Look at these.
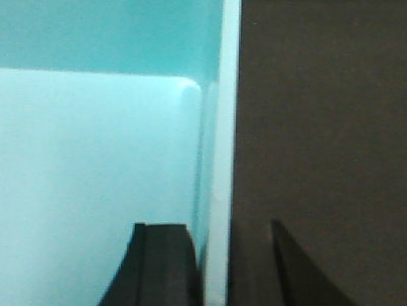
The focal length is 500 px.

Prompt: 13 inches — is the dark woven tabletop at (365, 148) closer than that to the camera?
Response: No.

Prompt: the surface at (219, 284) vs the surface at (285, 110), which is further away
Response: It's the surface at (285, 110).

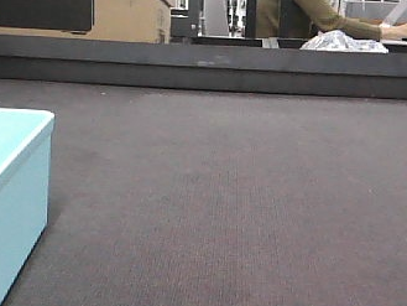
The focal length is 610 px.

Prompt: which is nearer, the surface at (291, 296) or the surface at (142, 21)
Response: The surface at (291, 296), I think.

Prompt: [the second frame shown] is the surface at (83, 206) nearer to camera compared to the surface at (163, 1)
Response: Yes.

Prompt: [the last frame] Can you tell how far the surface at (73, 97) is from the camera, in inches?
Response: That's 40.3 inches.

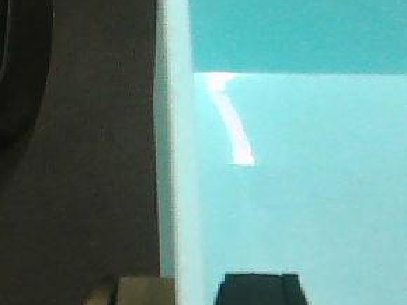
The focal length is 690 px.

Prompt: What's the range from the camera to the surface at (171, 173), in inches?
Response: I'd say 4.3 inches.

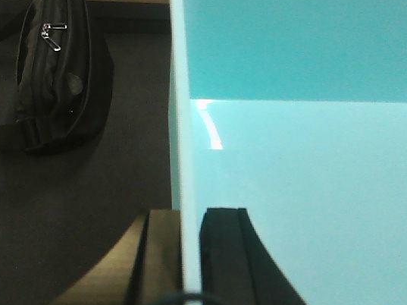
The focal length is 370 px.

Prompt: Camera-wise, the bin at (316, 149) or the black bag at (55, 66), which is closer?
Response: The bin is in front.

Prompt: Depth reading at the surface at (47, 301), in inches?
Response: I'd estimate 17.7 inches.

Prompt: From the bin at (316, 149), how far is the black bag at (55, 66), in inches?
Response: I get 17.1 inches.

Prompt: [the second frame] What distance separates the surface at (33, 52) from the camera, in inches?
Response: Around 44.3 inches.

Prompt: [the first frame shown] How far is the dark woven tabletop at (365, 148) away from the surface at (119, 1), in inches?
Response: Looks like 18.6 inches.

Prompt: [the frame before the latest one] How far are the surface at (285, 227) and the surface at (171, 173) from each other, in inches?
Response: That's roughly 4.8 inches.

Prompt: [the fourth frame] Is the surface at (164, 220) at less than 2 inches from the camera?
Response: No.

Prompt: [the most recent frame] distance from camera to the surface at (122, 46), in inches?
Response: Roughly 31.0 inches from the viewpoint.

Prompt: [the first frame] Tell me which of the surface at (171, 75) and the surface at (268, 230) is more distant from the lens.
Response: The surface at (171, 75), by depth.

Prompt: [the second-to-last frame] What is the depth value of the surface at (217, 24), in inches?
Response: Its depth is about 9.0 inches.

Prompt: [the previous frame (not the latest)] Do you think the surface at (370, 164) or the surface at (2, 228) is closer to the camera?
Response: The closer one is the surface at (370, 164).

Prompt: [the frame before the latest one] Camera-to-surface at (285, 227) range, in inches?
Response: The surface at (285, 227) sits about 8.9 inches away.

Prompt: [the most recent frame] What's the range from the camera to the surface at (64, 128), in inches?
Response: That's 21.5 inches.

